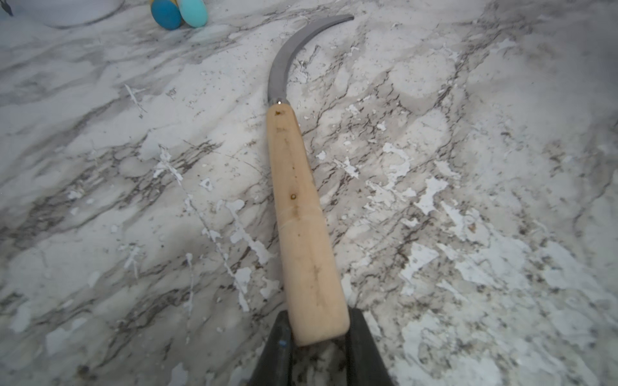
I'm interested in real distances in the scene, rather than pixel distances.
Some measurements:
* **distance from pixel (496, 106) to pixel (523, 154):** 4 centimetres
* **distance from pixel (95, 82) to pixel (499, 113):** 33 centimetres
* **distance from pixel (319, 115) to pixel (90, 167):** 16 centimetres
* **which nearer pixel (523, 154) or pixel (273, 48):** Pixel (523, 154)
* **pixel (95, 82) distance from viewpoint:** 19 centimetres
